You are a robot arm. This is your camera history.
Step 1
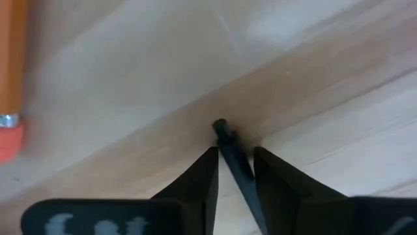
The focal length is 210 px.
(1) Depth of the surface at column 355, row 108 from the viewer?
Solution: roughly 9 cm
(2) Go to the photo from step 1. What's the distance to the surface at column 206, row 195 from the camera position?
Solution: roughly 6 cm
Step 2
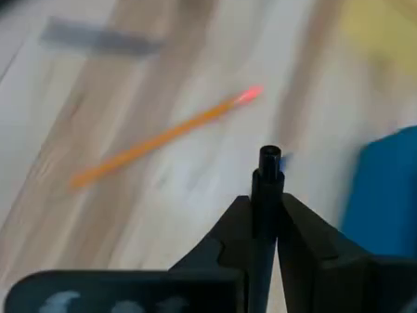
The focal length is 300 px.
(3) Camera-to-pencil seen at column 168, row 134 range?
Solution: roughly 25 cm
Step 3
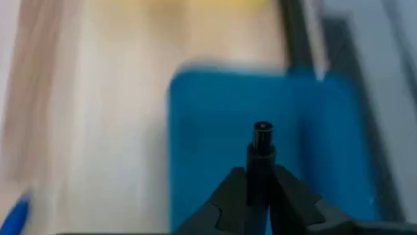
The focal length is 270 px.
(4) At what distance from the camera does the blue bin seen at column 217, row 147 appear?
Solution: roughly 21 cm
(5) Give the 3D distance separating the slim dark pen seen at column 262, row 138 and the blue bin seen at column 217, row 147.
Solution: roughly 12 cm
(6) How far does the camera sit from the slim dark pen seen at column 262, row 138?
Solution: roughly 9 cm
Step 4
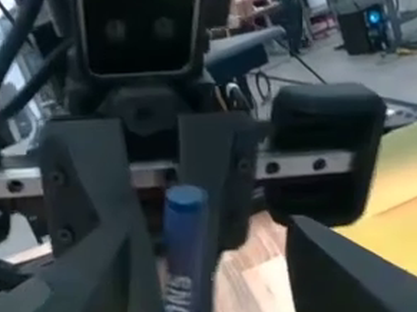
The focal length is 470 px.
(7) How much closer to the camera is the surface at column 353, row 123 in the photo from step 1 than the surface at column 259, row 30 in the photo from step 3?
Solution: 16 cm
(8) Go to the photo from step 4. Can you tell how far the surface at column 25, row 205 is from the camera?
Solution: roughly 18 cm
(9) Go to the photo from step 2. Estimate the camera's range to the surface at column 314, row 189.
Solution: roughly 30 cm
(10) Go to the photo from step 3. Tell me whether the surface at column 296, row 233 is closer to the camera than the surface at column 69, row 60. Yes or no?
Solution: yes
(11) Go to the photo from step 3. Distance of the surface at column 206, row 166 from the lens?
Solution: roughly 20 cm
